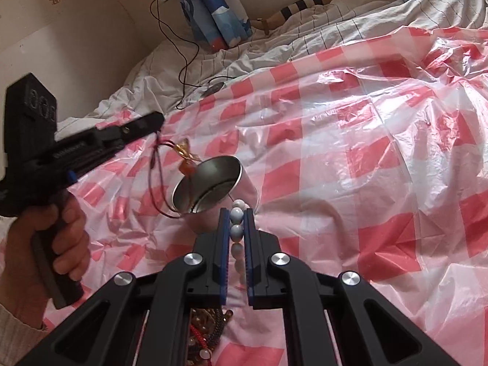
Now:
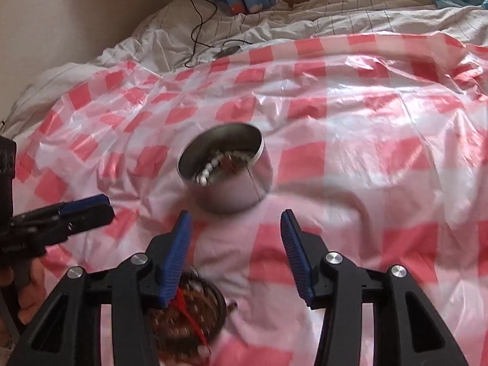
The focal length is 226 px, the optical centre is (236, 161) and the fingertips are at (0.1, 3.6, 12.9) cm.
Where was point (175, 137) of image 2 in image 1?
[172, 176]
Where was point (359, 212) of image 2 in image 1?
[332, 217]
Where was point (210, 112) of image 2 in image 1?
[201, 150]
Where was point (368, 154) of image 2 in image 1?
[339, 163]
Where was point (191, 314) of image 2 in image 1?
[194, 324]
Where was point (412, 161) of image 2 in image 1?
[381, 160]
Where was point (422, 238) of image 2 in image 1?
[397, 231]
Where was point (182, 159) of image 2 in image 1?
[176, 196]
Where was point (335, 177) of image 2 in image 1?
[309, 189]
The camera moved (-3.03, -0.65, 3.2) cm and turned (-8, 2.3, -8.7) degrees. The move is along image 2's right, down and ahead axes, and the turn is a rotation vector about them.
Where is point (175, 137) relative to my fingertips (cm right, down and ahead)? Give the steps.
In image 1: (172, 176)
Lens distortion: too large to triangulate
Estimated depth: about 33.8 cm
Right of the camera: about -9.5 cm
Down from the camera: about -3.6 cm
Offset = (right, down, depth) - fingertips = (-9.5, -3.6, 33.8) - (0.1, 3.6, 12.9) = (-9.6, -7.2, 20.9) cm
Would the fingertips close on that exact spot? no
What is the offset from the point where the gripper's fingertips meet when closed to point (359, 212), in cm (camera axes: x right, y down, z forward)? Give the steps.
In image 1: (332, 217)
Lens distortion: too large to triangulate
Estimated depth: about 16.9 cm
Right of the camera: about 10.5 cm
Down from the camera: about 4.4 cm
Offset = (right, down, depth) - fingertips = (10.5, 4.4, 16.9) - (0.1, 3.6, 12.9) = (10.4, 0.8, 4.0) cm
Would the fingertips close on that exact spot? no
